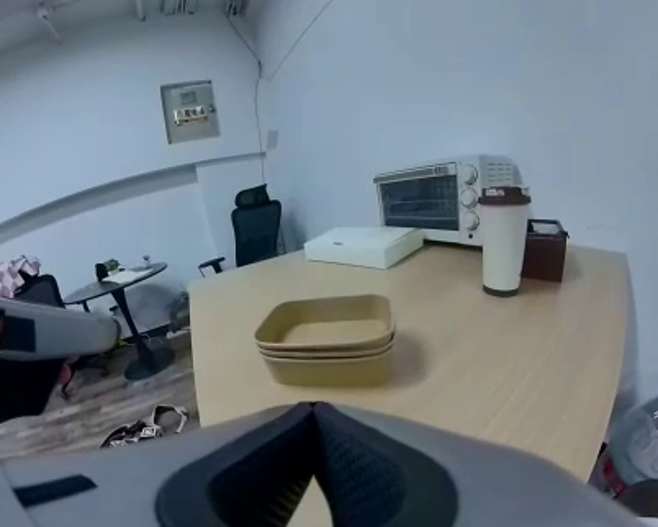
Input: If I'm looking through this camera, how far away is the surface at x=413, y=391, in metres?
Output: roughly 0.240 metres
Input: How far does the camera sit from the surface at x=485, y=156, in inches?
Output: roughly 23.3 inches
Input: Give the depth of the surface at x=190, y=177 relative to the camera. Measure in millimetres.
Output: roughly 2031 millimetres
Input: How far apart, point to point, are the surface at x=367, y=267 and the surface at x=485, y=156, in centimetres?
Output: roughly 44.7 centimetres
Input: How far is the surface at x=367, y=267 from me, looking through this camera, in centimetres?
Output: roughly 68.2 centimetres
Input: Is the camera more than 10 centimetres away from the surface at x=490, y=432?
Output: yes
